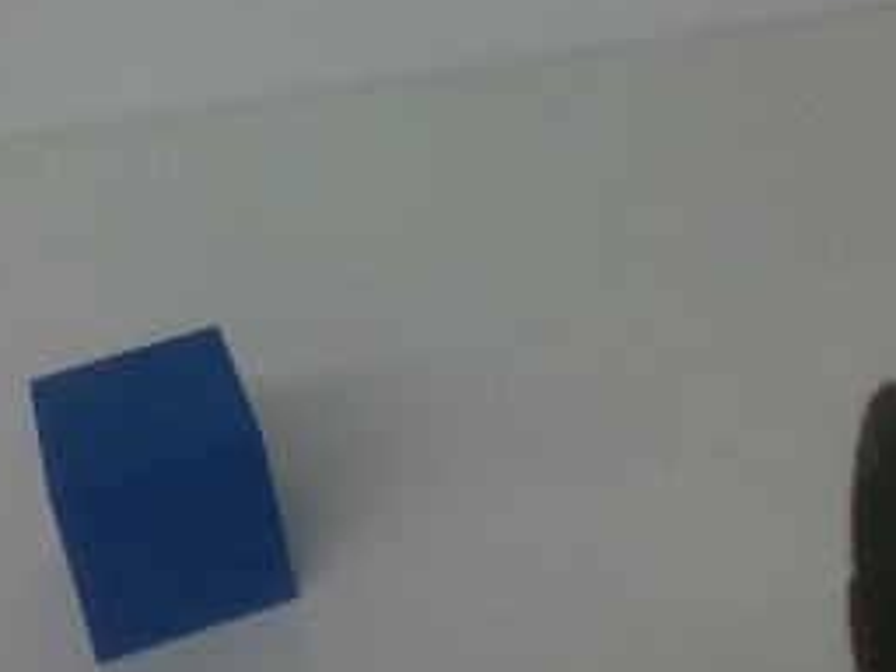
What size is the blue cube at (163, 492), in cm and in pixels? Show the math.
Physical span ≈ 6.8 cm
Edges: (123, 355), (203, 627)
Span in pixels = √((203 - 123)² + (627 - 355)²) = 284 px
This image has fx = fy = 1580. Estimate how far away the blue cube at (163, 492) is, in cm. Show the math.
Distance from the camera = focal length · physical span / span in pixels = 1580 · 6.8 / 284 = 37.8 cm
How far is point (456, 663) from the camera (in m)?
0.361
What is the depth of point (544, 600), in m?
0.372
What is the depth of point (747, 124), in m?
0.566
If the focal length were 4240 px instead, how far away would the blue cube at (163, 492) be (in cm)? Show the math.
Distance from the camera = focal length · physical span / span in pixels = 4240 · 6.8 / 284 = 101.5 cm
